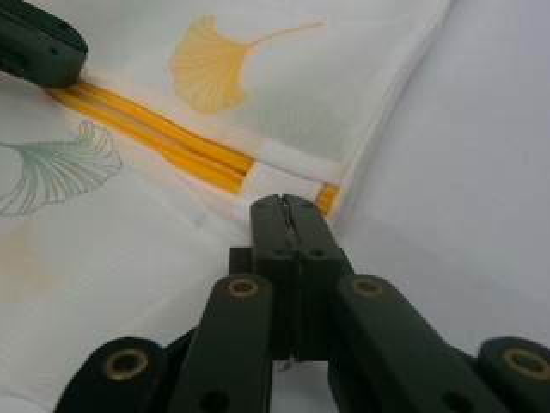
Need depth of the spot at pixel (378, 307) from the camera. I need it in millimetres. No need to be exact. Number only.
64
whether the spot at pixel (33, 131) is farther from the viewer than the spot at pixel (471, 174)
Yes
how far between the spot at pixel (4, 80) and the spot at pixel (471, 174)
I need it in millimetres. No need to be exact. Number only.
189
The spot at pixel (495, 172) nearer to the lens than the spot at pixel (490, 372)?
No
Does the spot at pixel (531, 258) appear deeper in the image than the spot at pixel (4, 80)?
No
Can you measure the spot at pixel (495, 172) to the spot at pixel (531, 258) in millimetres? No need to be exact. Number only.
25
